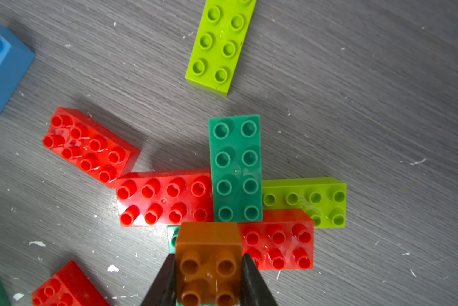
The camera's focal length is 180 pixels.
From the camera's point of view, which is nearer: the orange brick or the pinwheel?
orange brick

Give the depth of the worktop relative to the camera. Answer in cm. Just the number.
13.8

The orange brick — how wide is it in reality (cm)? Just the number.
2.8

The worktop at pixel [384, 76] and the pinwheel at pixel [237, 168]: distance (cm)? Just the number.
13.2

